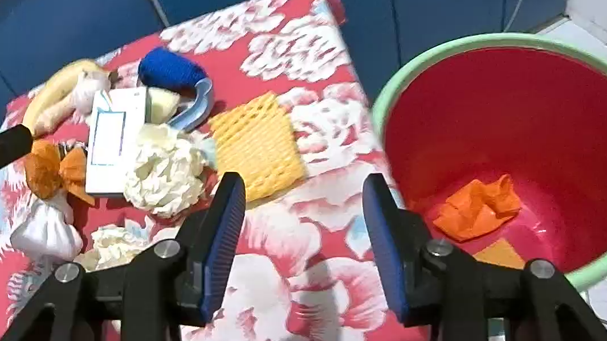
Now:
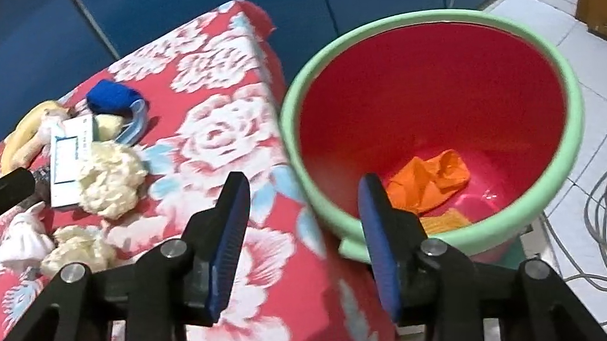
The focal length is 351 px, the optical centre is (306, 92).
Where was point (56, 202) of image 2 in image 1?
[91, 187]
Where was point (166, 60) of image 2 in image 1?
[233, 36]
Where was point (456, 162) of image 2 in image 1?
[509, 188]
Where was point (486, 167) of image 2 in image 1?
[540, 198]
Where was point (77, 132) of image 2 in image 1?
[127, 108]
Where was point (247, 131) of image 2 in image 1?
[342, 139]
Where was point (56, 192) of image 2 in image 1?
[92, 175]
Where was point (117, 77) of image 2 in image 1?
[171, 46]
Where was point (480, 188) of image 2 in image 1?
[530, 219]
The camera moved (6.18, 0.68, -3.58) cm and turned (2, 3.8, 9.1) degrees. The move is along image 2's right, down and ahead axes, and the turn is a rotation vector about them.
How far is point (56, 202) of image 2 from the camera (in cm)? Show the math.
Same point in image 1: (91, 187)
Lens distortion: too large to triangulate
Depth by eye ≈ 24.5 cm
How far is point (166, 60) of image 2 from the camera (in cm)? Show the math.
Same point in image 1: (233, 36)
Lens distortion: too large to triangulate
Depth by eye ≈ 42.3 cm
